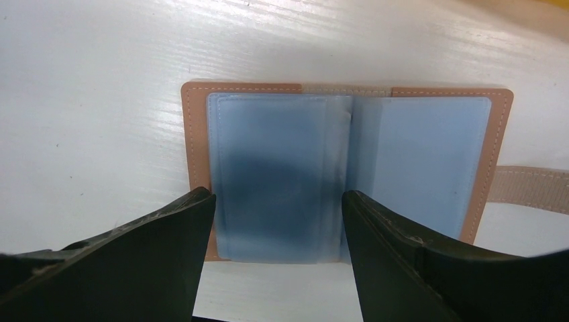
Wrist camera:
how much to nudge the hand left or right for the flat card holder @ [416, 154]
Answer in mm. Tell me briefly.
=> That's 73 millimetres to the right.
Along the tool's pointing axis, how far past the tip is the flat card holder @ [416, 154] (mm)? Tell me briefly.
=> About 18 millimetres.
